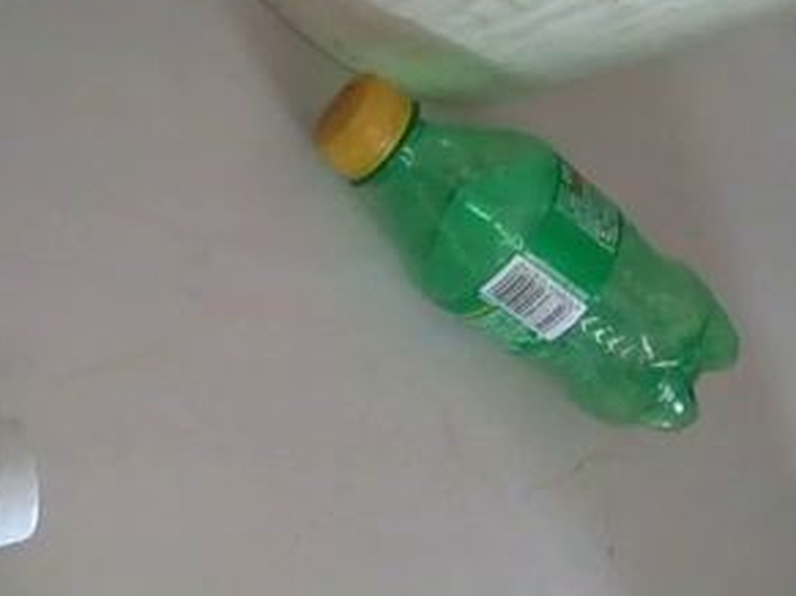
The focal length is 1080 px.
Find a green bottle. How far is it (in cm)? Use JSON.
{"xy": [504, 231], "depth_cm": 32.0}
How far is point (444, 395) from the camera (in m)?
0.366
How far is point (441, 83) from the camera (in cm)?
36.1
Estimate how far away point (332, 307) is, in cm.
34.6
